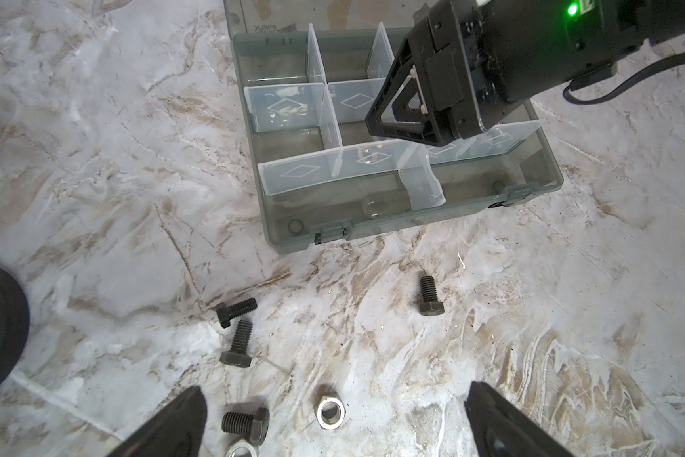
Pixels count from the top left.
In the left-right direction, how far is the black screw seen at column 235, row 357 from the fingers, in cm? 8.0 centimetres to the left.
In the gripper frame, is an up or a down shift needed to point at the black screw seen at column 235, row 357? Down.
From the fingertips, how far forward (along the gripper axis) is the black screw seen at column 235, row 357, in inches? 3.5 inches forward.
